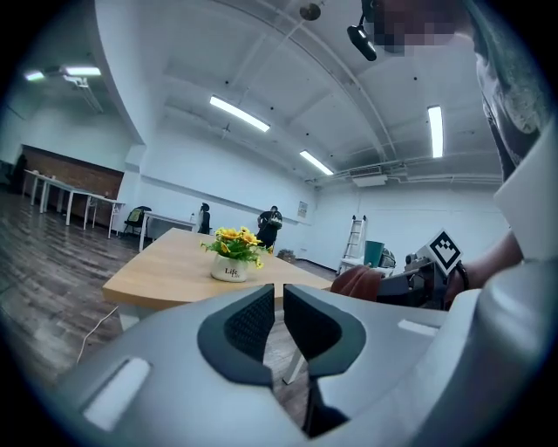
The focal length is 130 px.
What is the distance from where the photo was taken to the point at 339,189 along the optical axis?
450.6 centimetres

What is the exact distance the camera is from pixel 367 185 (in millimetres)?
3516

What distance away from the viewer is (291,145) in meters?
3.369

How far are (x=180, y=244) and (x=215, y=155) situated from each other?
324.5cm

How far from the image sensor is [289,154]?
3783mm

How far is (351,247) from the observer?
144.63 inches

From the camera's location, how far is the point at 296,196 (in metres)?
4.672

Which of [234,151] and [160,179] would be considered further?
[234,151]

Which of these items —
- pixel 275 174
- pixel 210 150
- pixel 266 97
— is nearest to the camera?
pixel 266 97

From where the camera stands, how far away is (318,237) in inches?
187.24

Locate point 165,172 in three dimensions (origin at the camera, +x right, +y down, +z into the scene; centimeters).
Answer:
(-269.9, -113.2, 245.4)

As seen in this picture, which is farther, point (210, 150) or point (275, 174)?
point (275, 174)

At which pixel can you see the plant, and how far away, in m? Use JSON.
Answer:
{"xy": [233, 254], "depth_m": 0.388}

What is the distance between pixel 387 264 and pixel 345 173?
3251 mm

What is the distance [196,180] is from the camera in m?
2.908

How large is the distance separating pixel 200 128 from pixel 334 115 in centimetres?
327.3

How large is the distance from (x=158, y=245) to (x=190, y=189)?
3.029 meters

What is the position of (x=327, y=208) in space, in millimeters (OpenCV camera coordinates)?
(1823, -443, 4760)
